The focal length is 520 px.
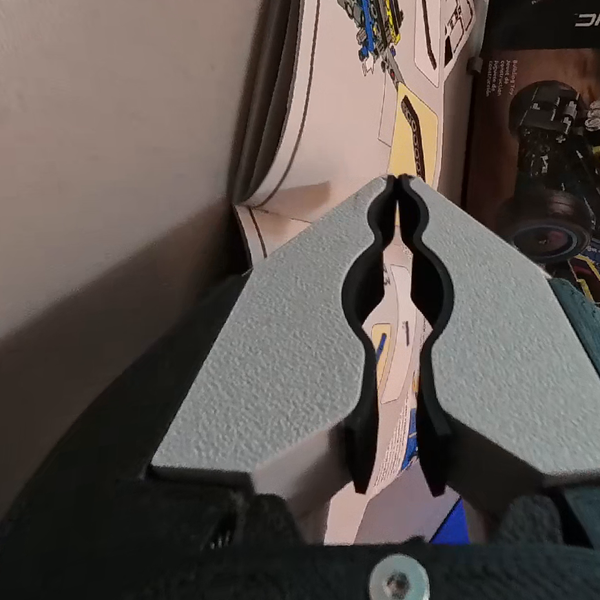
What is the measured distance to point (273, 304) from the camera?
0.301 ft

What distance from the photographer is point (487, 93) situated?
0.263m

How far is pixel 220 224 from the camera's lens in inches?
5.51

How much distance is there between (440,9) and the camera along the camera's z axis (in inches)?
8.18
